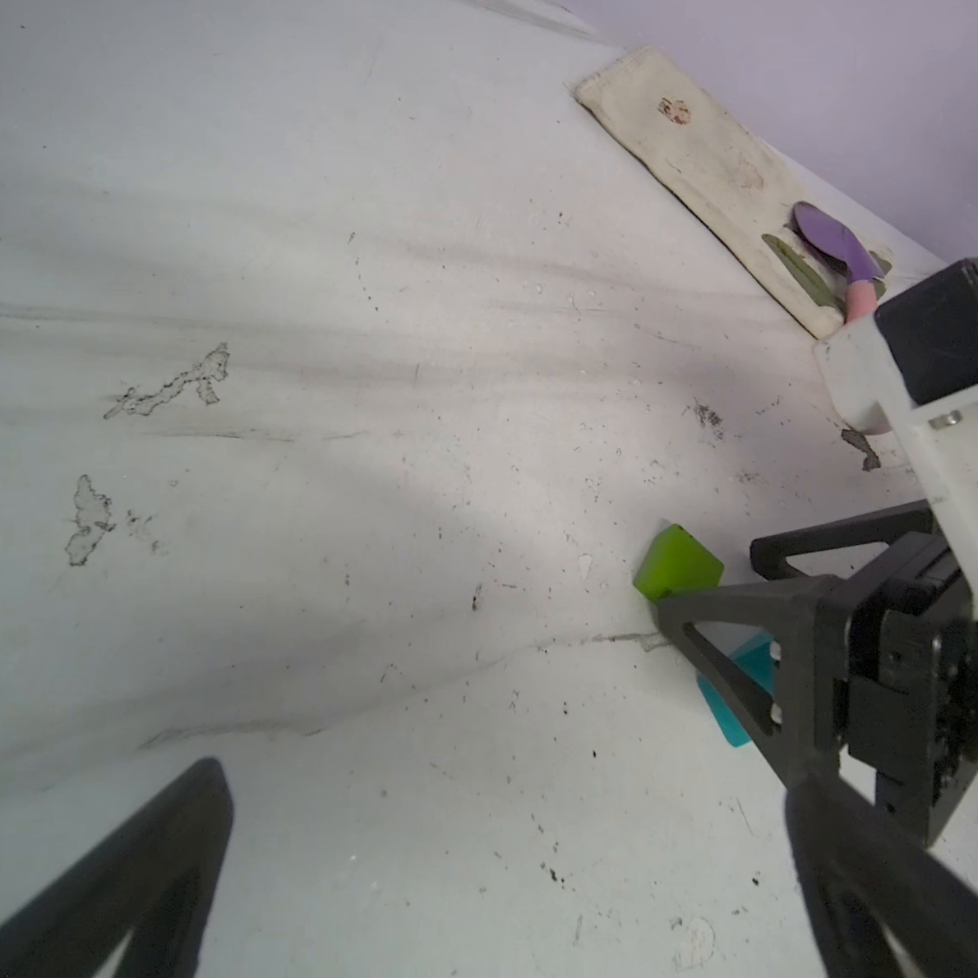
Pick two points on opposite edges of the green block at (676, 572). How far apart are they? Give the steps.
Physical size ≈ 3.3 cm
Edge pixels: (652, 601), (701, 544)
Apparent size = √((701 - 652)² + (601 - 544)²) = 75 px
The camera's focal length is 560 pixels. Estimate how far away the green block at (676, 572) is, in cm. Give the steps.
Distance from the camera = focal length · physical size / apparent size = 560 · 3.3 / 75 = 24.6 cm
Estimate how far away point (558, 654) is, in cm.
21.7
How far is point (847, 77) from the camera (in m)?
0.447
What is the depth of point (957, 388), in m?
0.150
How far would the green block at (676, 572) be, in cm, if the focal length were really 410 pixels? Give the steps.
Distance from the camera = focal length · physical size / apparent size = 410 · 3.3 / 75 = 18.0 cm
